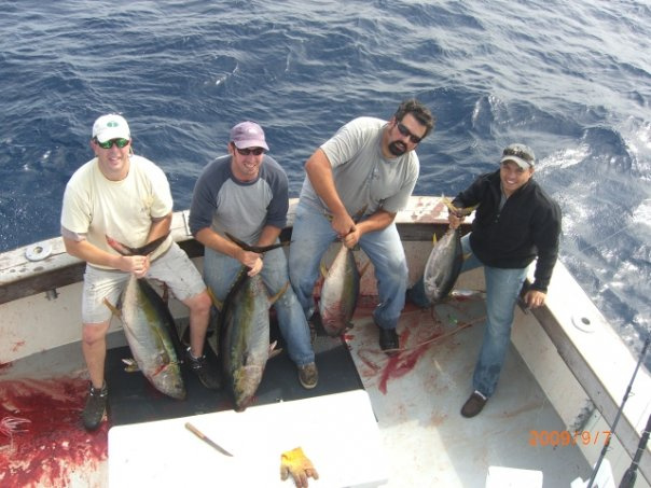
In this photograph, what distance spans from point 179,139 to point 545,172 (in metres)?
4.76

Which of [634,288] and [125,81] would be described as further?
[125,81]

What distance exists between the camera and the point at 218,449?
224 centimetres

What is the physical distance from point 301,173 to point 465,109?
10.6 feet

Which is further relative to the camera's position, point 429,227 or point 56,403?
point 429,227

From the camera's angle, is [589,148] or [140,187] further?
[589,148]

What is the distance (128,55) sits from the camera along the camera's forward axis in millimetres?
8695

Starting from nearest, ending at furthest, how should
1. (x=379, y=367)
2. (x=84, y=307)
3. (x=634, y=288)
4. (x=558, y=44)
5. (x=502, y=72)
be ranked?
1. (x=84, y=307)
2. (x=379, y=367)
3. (x=634, y=288)
4. (x=502, y=72)
5. (x=558, y=44)

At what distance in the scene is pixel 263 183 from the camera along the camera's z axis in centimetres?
337

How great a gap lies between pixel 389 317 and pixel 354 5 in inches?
383

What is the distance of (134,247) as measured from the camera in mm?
3168

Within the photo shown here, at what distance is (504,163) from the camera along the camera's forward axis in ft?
10.4

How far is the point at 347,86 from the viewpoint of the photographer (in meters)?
8.70

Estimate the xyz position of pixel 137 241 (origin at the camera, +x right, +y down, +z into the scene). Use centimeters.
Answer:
(-110, -1, 317)

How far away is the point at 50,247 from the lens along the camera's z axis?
3299 millimetres

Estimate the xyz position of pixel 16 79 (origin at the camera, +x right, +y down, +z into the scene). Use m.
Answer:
(-4.36, -2.33, 7.64)

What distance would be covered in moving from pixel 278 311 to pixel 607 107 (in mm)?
7942

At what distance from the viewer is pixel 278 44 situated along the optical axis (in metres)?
9.37

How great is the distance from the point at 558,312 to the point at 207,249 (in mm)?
2230

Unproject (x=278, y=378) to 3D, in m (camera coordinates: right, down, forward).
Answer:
(-0.31, 0.90, 3.60)

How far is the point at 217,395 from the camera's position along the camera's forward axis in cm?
345

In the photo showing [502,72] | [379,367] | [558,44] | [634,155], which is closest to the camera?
[379,367]

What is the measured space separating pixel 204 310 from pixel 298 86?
5.91m
